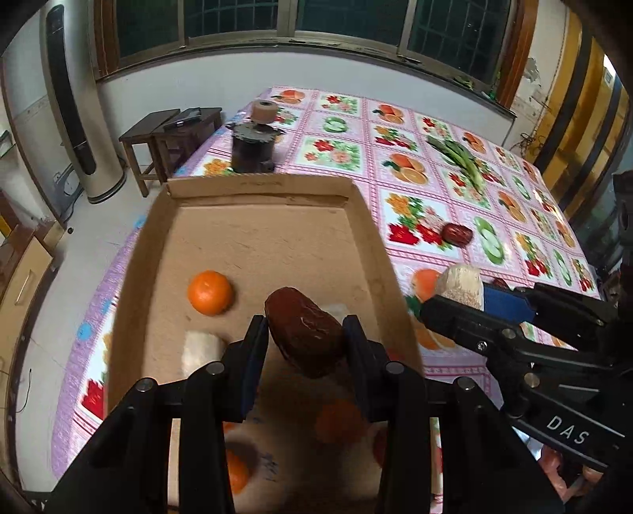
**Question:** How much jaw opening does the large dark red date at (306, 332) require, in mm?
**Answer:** The real width of the large dark red date at (306, 332) is roughly 28 mm.

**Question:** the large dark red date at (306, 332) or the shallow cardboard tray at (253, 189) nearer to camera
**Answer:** Comparing the large dark red date at (306, 332) and the shallow cardboard tray at (253, 189), the smaller distance from the camera belongs to the large dark red date.

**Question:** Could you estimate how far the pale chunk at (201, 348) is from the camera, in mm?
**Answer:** The distance from the camera to the pale chunk at (201, 348) is 139 mm.

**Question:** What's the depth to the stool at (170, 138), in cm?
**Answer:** Along the camera's viewing axis, the stool at (170, 138) is 100.6 cm out.

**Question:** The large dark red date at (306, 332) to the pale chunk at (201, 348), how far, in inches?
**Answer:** The large dark red date at (306, 332) and the pale chunk at (201, 348) are 3.1 in apart.

